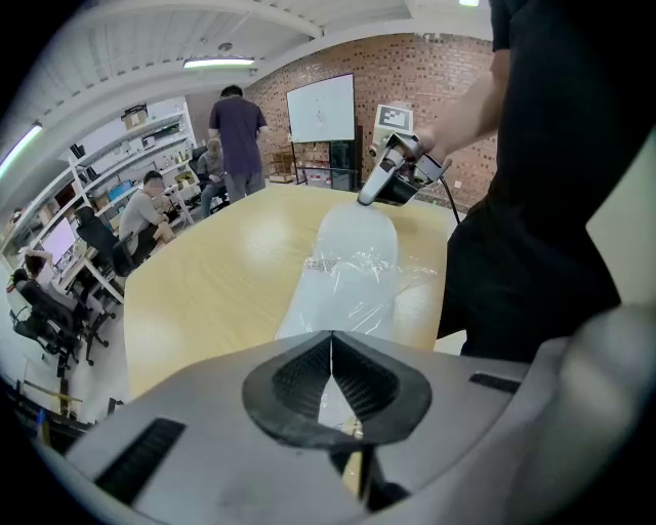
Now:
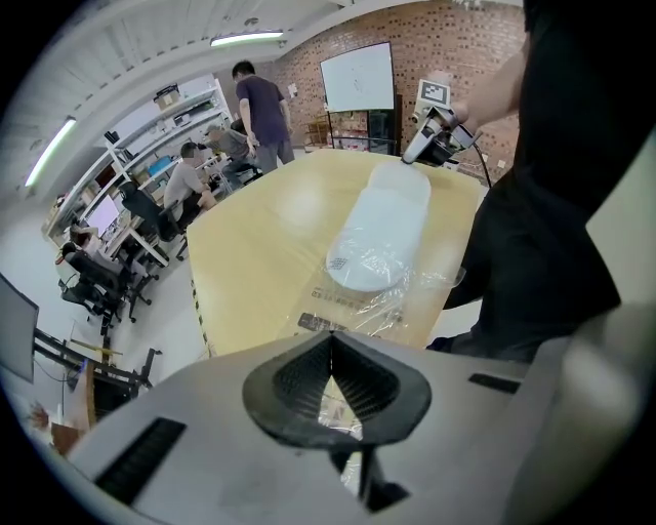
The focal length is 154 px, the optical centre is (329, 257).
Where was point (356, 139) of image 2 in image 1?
[318, 170]
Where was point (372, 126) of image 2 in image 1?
[334, 157]
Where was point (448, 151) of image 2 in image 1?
[412, 186]
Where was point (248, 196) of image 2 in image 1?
[187, 244]
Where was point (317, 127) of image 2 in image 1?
[281, 157]
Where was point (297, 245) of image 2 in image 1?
[227, 330]
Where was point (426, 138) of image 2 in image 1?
[386, 173]
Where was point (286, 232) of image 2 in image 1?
[216, 306]
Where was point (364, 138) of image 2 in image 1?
[326, 169]
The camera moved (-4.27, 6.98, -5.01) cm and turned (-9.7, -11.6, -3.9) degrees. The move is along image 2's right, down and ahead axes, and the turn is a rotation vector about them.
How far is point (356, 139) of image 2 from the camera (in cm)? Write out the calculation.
In image 1: (318, 170)
Lens distortion: too large to triangulate
Depth by eye ≈ 219.8 cm
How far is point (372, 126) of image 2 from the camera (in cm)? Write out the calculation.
In image 1: (334, 157)
Lens distortion: too large to triangulate
Depth by eye ≈ 184.4 cm
